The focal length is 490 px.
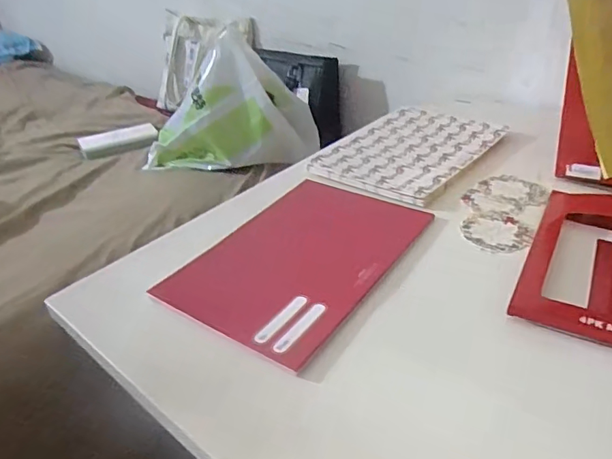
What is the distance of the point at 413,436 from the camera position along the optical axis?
34.7 centimetres

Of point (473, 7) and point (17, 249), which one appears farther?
point (473, 7)

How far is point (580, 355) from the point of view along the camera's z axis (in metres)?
0.361

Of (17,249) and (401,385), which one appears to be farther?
(17,249)

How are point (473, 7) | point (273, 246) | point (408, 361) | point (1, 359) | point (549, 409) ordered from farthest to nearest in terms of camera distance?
point (473, 7) > point (1, 359) > point (273, 246) > point (408, 361) > point (549, 409)

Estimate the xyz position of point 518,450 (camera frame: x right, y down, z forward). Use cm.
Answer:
(14.4, 15.0, 33.1)

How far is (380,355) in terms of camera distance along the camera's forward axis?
1.275 feet

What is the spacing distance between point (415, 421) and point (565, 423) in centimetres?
10.0

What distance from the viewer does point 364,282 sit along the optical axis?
1.477 ft

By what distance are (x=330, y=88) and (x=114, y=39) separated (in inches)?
32.04

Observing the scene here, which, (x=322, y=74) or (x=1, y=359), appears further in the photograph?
(x=322, y=74)

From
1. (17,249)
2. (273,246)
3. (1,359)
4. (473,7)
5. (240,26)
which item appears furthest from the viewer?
(240,26)

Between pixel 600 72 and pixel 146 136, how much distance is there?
2.845 ft

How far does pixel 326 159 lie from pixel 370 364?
34.1 centimetres

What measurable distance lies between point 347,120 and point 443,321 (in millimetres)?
703

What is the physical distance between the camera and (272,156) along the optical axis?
0.922 metres

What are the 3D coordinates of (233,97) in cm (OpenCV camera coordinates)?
(-12.7, -23.1, 85.5)

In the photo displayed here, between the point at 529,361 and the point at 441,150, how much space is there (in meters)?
0.366

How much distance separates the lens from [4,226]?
801 mm

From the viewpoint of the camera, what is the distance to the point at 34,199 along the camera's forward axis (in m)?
0.887

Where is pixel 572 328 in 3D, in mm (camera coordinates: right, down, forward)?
(208, 78, 382)

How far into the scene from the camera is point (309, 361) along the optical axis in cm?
38.2

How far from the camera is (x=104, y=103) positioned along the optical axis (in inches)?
51.90
